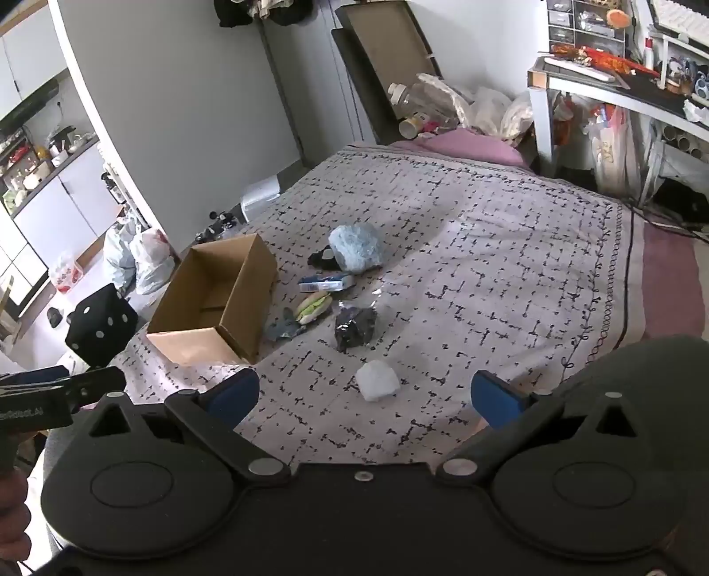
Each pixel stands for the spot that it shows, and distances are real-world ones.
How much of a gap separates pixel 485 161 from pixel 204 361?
2.216 feet

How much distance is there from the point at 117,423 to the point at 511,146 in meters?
0.791

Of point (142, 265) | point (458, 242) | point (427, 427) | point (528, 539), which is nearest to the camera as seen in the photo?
point (528, 539)

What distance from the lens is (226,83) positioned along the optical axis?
120.8 centimetres

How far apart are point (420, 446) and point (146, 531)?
12.26 inches

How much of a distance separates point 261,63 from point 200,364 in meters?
1.512

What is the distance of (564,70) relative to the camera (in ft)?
1.457

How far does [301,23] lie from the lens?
3.478 ft

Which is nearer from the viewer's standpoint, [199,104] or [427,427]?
[427,427]

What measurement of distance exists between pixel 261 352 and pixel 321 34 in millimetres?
1319

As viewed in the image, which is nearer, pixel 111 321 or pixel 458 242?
pixel 458 242

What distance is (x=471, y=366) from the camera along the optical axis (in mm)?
355

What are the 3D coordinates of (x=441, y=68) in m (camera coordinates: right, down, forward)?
(0.265, -0.776, 0.932)

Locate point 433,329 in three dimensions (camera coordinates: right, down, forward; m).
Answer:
(0.084, 0.046, 0.396)

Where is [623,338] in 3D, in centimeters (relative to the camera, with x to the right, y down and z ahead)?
(31.1, 5.6, 30.5)

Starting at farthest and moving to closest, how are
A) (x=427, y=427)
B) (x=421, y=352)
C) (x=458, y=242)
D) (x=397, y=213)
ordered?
(x=397, y=213), (x=458, y=242), (x=421, y=352), (x=427, y=427)

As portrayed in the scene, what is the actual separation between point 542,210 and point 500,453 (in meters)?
0.544

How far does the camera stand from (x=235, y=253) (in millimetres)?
517

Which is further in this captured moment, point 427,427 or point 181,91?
point 181,91

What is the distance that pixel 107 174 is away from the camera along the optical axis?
1.180 m

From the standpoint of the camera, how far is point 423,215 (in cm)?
55.8

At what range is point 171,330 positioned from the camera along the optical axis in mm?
443

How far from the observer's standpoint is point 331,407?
0.354 meters
